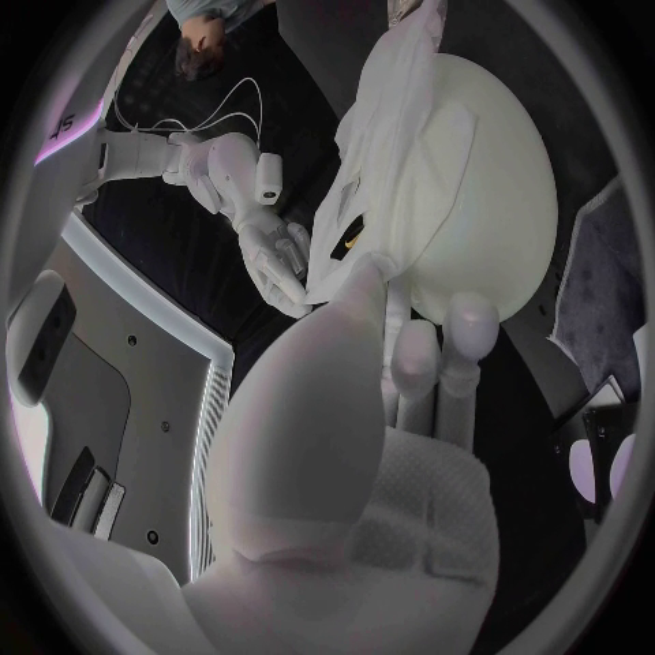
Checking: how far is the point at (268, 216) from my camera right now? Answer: 27.3 centimeters
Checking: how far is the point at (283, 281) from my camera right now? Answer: 23.6 centimeters
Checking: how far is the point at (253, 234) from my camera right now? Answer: 25.1 centimeters
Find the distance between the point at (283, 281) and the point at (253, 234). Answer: 8.4 centimeters
